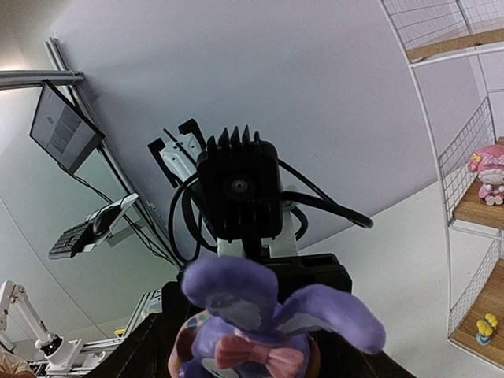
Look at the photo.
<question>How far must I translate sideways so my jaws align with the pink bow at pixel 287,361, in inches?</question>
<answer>right by 0.4</answer>
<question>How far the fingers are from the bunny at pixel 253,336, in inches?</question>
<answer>1.4</answer>
